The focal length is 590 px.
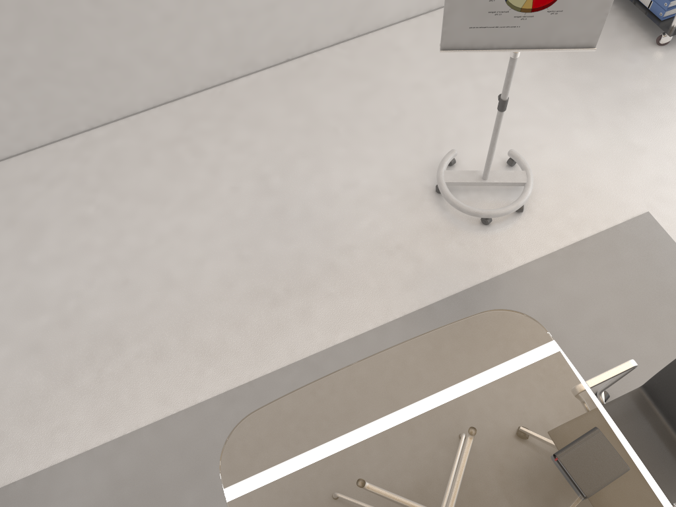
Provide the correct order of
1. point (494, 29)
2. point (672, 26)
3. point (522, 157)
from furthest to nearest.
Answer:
point (672, 26)
point (522, 157)
point (494, 29)

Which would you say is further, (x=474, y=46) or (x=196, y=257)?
(x=196, y=257)

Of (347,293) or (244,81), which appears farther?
(244,81)

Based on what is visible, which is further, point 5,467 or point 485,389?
point 5,467

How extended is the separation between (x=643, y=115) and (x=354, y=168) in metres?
1.83

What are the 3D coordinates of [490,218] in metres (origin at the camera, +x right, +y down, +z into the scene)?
(0.86, -0.20, 3.30)

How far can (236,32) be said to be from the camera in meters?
3.78

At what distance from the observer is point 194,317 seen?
125 inches

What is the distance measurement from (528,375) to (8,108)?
131 inches

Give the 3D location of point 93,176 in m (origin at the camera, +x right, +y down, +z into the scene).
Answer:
(-1.55, -0.49, 3.71)

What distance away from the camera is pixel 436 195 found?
346cm

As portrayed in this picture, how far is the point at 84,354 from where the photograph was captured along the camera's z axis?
3.10 meters

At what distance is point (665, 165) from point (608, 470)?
87.2 inches

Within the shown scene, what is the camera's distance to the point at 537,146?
3.59m

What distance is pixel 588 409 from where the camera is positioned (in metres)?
2.07

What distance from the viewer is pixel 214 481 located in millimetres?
2725

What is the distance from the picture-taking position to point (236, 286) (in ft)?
10.6

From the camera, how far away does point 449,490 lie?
6.46ft

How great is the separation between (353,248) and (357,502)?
1.60m

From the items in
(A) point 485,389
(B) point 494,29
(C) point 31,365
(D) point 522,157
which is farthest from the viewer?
(D) point 522,157

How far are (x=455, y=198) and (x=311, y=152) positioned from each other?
97 cm

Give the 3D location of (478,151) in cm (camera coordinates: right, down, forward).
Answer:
(87, -63, 360)

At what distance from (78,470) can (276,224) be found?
5.32 ft
